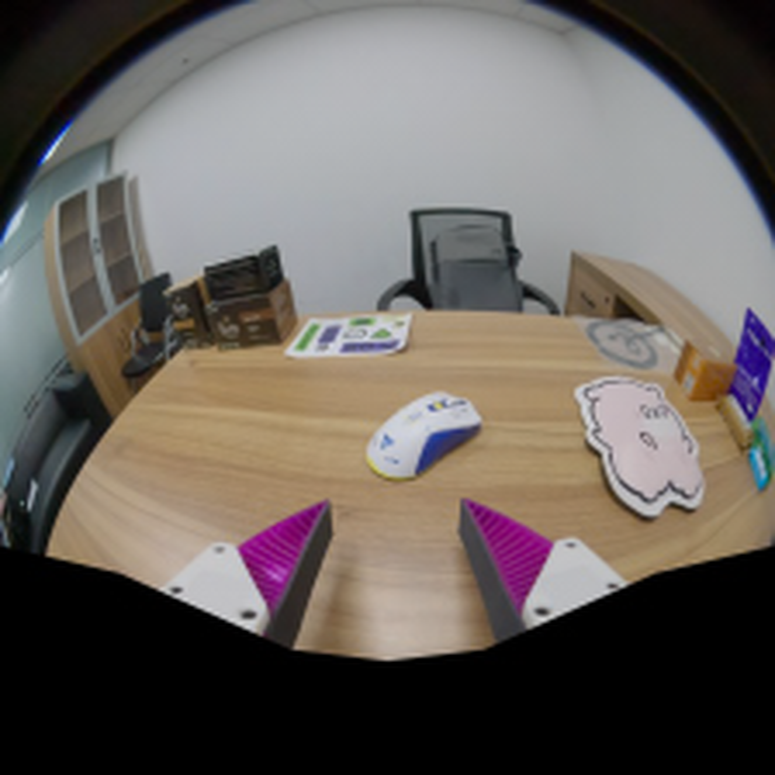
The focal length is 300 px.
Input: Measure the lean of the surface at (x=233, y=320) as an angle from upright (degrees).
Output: 1°
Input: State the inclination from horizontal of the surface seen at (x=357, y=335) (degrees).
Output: 0°
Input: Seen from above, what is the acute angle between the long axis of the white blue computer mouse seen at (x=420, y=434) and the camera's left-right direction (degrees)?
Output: 33°
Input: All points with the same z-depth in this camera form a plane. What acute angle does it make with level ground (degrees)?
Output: 53°
